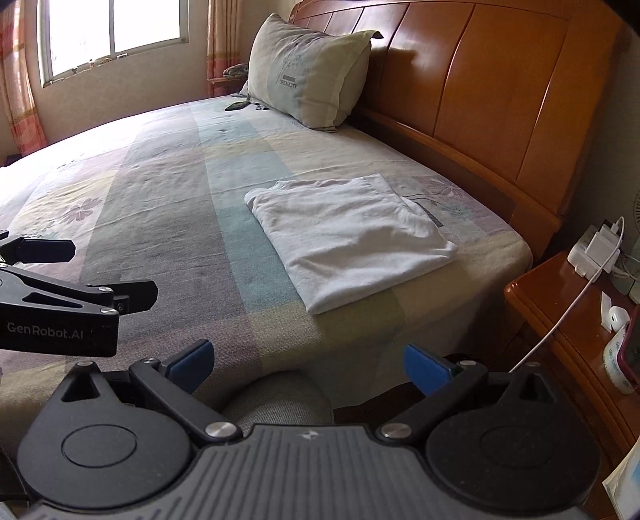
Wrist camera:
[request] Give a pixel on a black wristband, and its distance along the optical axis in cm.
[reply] not in frame
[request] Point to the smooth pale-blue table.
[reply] not in frame
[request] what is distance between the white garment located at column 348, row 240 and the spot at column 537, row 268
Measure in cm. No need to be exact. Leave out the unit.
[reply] 29
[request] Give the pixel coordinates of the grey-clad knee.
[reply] column 276, row 396
